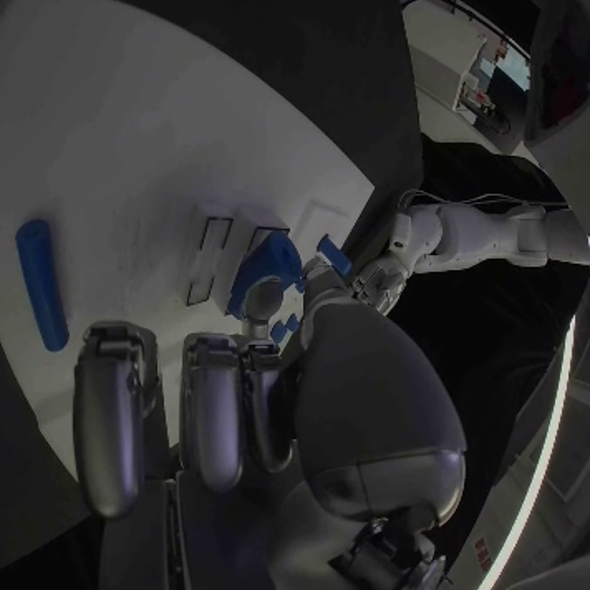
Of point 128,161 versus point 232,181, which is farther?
point 232,181

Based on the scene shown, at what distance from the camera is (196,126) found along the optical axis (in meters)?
0.091

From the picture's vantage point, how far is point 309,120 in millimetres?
146

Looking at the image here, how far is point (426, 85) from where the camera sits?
3.774 ft

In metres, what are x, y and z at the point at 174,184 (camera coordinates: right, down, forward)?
(-0.061, -0.046, 0.099)

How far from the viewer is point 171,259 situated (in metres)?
0.123

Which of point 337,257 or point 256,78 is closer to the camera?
point 256,78

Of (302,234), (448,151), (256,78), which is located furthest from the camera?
(448,151)

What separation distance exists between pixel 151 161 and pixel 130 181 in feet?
0.040

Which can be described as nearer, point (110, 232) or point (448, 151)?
point (110, 232)

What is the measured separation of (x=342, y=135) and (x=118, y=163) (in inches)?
7.07

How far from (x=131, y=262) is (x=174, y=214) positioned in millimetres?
32

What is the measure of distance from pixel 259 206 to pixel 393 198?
0.398m

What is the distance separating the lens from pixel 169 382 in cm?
17.2

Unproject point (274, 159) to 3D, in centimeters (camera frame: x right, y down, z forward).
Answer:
(-1.4, -7.5, 14.4)

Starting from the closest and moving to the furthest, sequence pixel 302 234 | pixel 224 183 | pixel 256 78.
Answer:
pixel 256 78 → pixel 224 183 → pixel 302 234

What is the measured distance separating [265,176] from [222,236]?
0.047 m

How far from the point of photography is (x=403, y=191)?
0.490m

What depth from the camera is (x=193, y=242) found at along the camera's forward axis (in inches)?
4.89

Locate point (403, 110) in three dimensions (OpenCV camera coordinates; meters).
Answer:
(0.147, -0.202, 0.245)

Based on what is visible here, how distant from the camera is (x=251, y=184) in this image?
14.2cm

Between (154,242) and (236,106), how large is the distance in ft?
0.240

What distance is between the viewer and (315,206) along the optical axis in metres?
0.217
